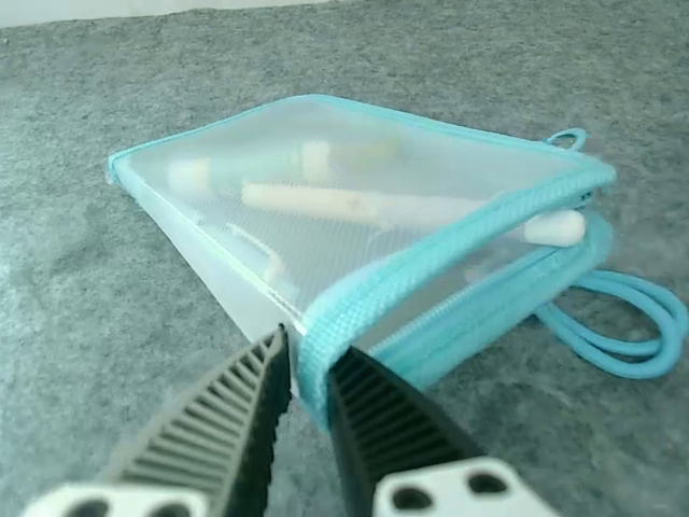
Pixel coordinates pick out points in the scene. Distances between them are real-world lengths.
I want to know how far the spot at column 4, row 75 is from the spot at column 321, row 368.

33.8 cm.

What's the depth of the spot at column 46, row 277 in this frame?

22.5 cm.

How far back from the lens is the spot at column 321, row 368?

11.6 cm.

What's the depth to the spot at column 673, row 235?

22.5 cm.

